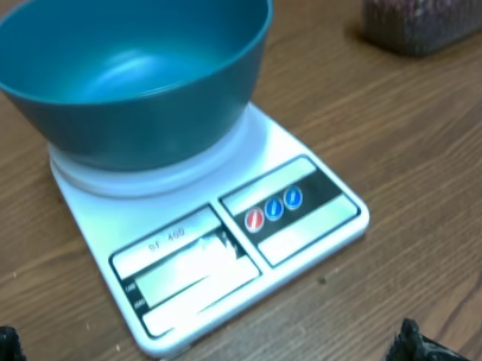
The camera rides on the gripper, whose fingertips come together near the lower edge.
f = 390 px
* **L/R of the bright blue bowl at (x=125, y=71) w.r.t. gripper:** left
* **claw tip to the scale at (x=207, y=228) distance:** 13.4 cm
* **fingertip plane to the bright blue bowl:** 24.6 cm
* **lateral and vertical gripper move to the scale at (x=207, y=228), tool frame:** 0.3 cm to the left and 3.5 cm down
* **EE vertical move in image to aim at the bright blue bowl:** up
